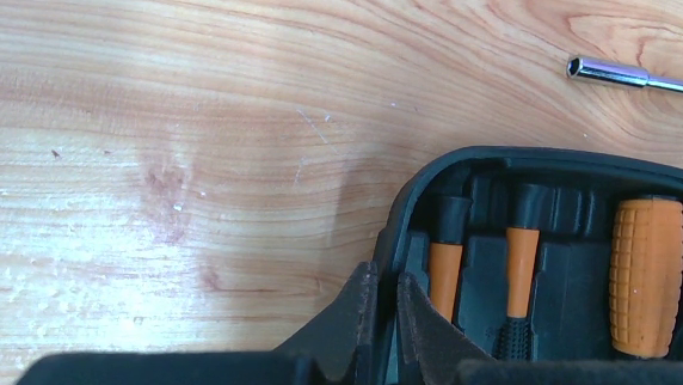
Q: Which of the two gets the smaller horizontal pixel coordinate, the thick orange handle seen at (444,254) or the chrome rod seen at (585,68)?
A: The thick orange handle
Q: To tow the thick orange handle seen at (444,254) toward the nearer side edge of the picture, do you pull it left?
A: No
